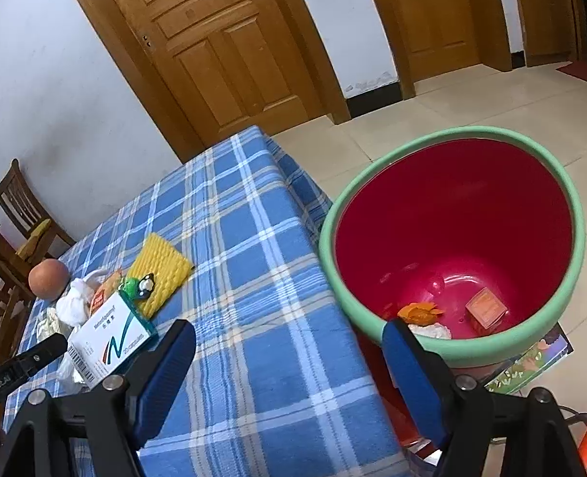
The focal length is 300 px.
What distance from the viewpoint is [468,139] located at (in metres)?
0.27

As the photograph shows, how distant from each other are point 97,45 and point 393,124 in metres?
1.59

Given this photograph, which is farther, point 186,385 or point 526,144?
point 526,144

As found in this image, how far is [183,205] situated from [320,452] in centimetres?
32.3

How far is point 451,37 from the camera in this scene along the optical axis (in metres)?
1.46

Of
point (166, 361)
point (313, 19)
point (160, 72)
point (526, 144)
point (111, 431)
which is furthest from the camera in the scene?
point (160, 72)

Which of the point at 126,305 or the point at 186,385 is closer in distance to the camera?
the point at 186,385

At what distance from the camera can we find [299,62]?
1501 millimetres

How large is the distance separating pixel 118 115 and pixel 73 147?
1.179 feet

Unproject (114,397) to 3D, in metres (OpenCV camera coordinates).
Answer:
(-0.049, 0.044, 0.062)

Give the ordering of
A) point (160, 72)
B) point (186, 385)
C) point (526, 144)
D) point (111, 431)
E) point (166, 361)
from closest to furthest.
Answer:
point (111, 431)
point (166, 361)
point (186, 385)
point (526, 144)
point (160, 72)

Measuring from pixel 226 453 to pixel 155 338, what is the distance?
122 millimetres

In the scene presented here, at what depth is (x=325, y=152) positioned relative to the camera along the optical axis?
1.43 m

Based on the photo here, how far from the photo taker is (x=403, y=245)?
0.38 meters

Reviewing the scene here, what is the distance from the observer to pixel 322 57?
51.69 inches

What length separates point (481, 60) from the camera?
1.56 m

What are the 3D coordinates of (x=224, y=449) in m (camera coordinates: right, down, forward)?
(-0.041, 0.125, 0.139)

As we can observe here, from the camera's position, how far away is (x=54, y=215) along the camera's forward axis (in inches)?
60.20

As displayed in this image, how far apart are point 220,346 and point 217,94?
5.581ft

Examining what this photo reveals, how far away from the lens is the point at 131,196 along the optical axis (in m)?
1.63

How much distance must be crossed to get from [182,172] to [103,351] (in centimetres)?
31.6

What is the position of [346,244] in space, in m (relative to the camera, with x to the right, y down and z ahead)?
(0.054, 0.006, 0.297)

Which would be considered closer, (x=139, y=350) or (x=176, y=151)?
(x=139, y=350)
